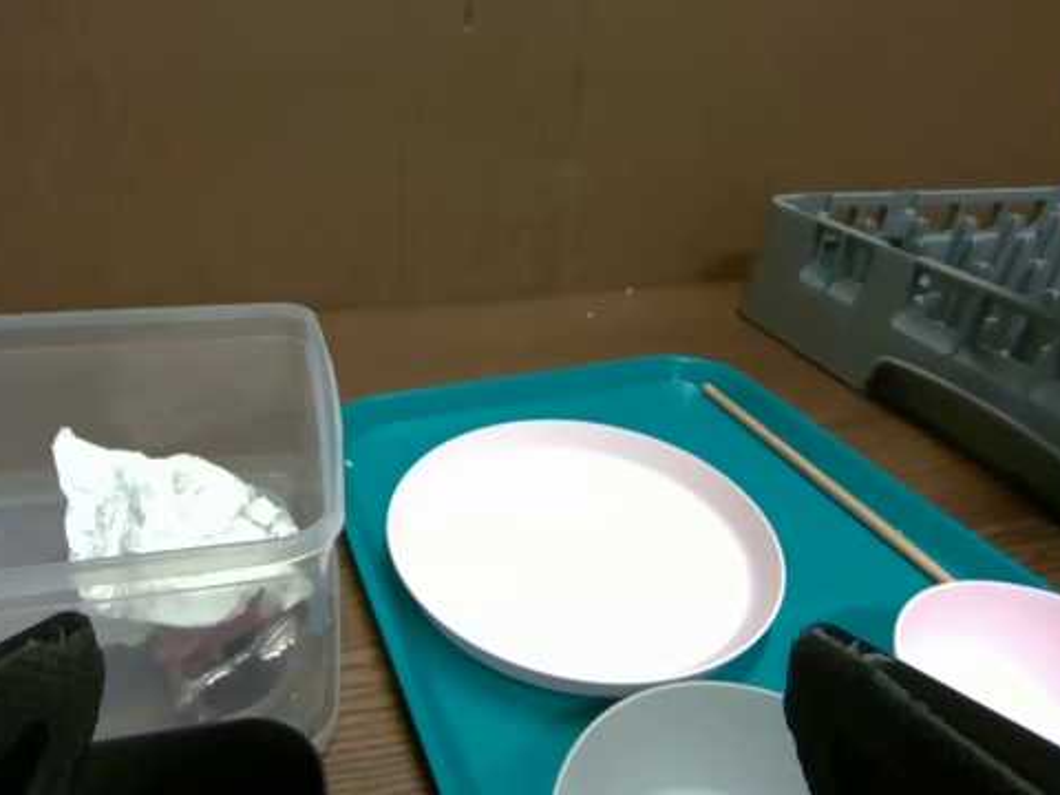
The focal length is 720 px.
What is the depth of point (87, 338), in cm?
33.9
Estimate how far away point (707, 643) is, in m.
0.31
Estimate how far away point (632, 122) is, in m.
0.61
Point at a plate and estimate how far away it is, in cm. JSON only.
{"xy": [586, 550], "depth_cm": 35.8}
